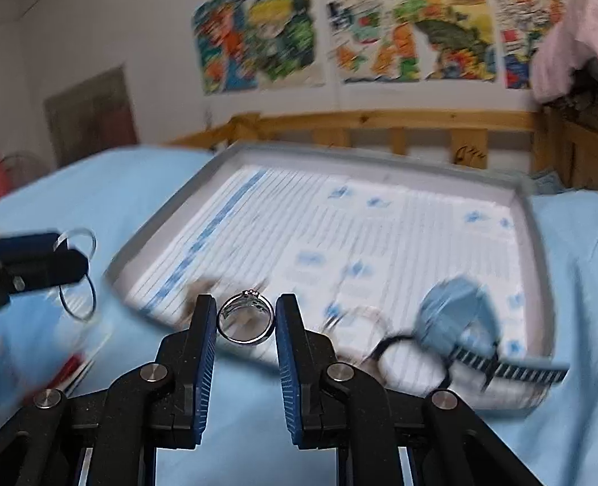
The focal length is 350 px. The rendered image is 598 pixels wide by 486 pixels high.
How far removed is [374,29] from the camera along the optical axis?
3.015ft

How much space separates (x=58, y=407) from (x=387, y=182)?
366 millimetres

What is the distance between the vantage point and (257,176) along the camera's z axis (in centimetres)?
41.0

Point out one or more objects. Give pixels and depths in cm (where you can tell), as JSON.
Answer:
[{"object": "tray", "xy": [534, 231], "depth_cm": 26.3}, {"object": "blue bow hair tie", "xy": [460, 317]}]

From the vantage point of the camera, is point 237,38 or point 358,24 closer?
point 358,24

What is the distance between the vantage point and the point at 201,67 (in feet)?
3.940

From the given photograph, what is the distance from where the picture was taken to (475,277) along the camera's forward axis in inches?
10.55

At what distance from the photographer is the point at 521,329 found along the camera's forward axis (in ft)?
0.731

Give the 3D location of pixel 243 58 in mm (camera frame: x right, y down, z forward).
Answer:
(-182, -660, 1123)

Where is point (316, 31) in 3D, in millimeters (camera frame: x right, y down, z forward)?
(79, -674, 987)

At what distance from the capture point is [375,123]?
1023 mm

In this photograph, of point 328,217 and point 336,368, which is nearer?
point 336,368

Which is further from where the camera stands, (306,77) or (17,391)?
(306,77)

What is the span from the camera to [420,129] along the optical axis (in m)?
0.990

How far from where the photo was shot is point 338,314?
0.256m

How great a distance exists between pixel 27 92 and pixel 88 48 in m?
0.908

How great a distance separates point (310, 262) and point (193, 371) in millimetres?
220

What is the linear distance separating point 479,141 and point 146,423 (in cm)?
107.4
